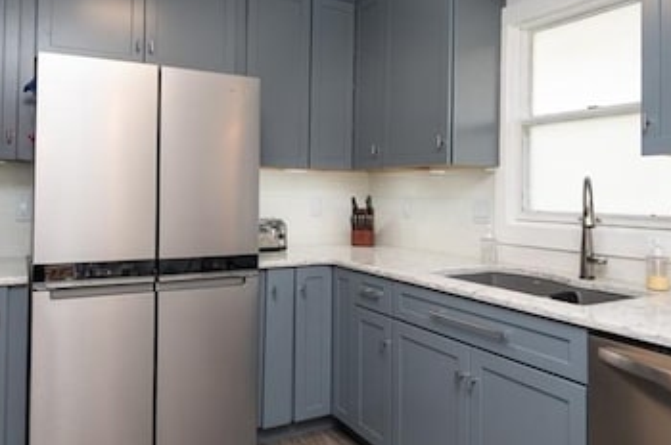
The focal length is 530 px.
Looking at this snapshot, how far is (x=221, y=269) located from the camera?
7.57ft

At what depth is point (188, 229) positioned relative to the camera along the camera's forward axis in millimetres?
2216

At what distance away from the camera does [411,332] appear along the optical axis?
2.26m

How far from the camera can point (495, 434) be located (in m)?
1.89

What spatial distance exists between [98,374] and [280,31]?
2053 millimetres

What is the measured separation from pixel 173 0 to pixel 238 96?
0.76 m

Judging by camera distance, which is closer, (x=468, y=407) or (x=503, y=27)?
(x=468, y=407)

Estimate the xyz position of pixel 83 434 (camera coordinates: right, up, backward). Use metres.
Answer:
(-1.01, -0.84, -1.99)

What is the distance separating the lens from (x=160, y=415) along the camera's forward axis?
217 cm

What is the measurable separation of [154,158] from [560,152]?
6.09 ft

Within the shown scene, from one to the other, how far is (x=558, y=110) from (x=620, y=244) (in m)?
0.72

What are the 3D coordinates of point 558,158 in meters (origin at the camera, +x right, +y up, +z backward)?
(1.03, 0.30, -2.62)

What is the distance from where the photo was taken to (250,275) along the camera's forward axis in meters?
2.39

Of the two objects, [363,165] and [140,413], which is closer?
[140,413]

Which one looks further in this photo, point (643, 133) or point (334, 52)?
point (334, 52)

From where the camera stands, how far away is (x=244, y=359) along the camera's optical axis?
2387 millimetres

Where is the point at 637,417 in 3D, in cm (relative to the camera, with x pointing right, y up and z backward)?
(77, -51, -147)

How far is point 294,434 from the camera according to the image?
109 inches

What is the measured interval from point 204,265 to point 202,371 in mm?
465

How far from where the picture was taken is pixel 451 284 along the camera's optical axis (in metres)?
2.07

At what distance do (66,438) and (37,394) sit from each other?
0.22 meters
